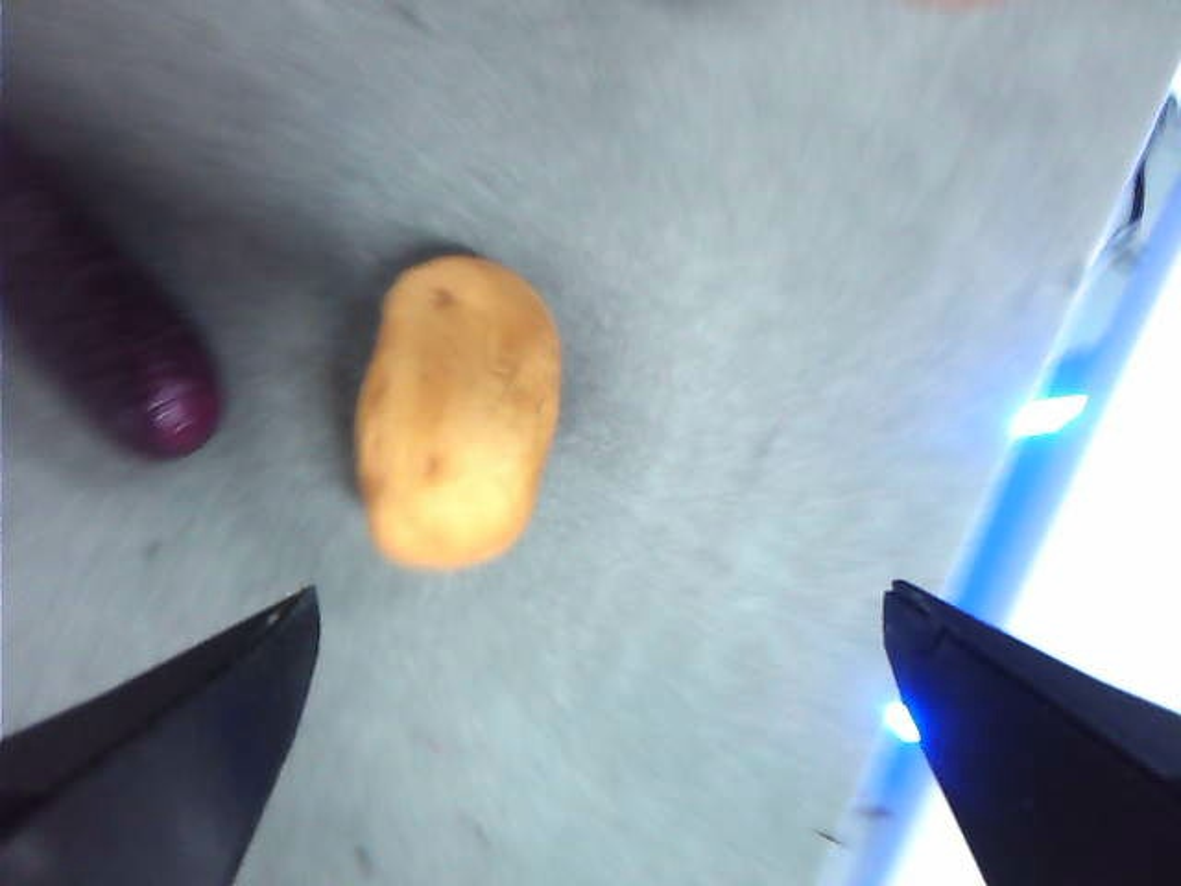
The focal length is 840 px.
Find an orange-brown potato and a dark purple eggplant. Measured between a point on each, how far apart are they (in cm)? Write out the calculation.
Orange-brown potato: pixel (462, 392), depth ≈ 23.4 cm
Dark purple eggplant: pixel (87, 312), depth ≈ 24.5 cm
Gap across the image ≈ 11.3 cm
Depth gap = 24.5 - 23.4 = 1.1 cm
Total distance = sqrt(gap across the image^2 + depth gap^2) = sqrt(11.3^2 + 1.1^2) = 11.4 cm
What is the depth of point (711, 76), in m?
0.30
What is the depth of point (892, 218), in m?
0.30
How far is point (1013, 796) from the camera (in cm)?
9.7
